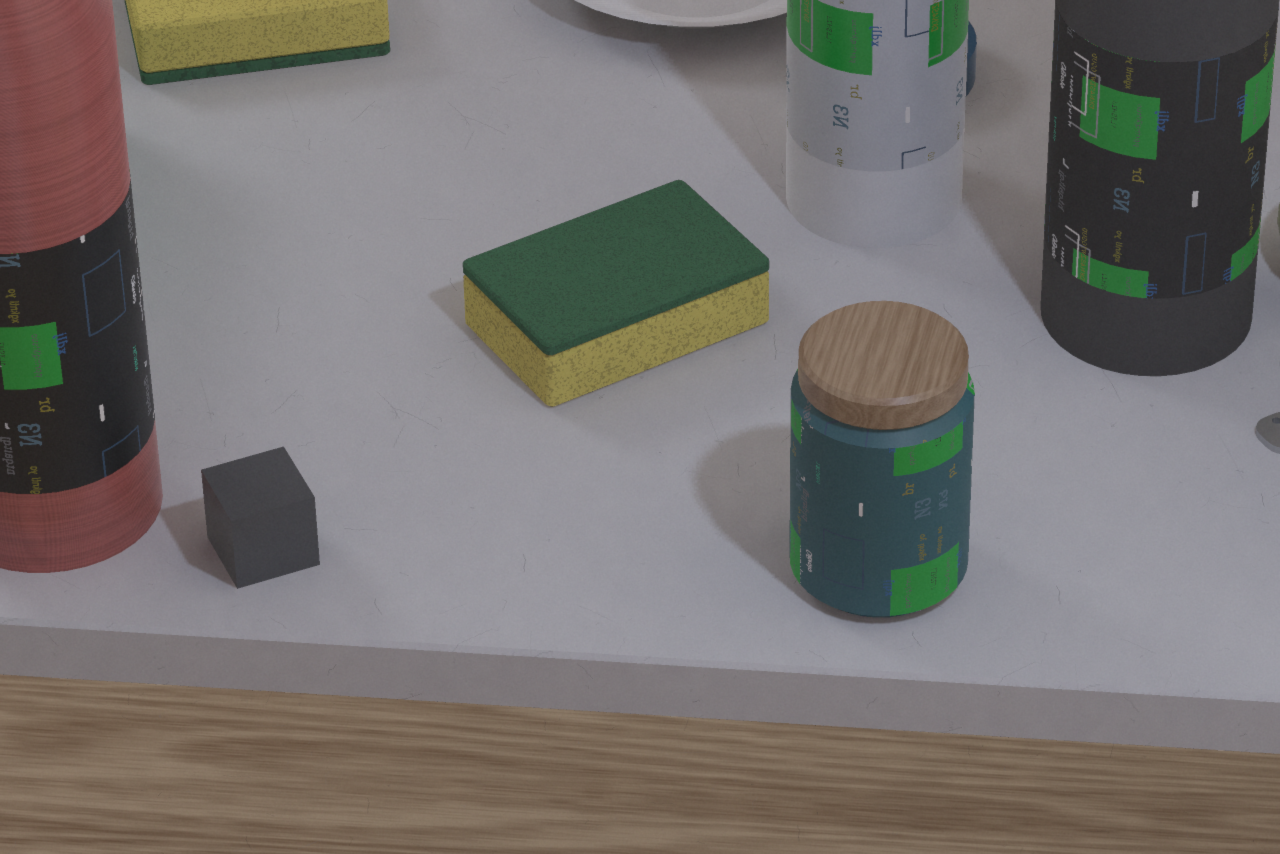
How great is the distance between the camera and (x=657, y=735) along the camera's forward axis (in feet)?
10.084

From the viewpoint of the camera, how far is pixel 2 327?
1737mm

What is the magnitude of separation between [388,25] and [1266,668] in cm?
54.9

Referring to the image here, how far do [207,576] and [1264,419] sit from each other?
0.430m

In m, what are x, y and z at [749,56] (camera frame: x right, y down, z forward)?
(0.049, -0.167, 2.086)

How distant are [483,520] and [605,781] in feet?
4.010

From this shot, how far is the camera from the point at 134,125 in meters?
2.050

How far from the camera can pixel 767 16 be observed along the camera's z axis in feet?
6.792

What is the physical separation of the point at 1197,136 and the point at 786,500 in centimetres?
21.6

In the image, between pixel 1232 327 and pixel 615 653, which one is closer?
pixel 615 653

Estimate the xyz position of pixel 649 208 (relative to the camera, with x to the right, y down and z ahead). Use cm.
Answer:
(0.4, -9.1, 193.9)

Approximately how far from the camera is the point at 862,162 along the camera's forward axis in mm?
1944

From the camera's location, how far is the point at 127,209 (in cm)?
174.7

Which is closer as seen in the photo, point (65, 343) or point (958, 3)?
point (65, 343)

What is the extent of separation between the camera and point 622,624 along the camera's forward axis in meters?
1.784

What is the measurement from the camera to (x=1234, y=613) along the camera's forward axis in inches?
70.21

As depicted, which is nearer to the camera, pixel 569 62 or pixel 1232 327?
pixel 1232 327
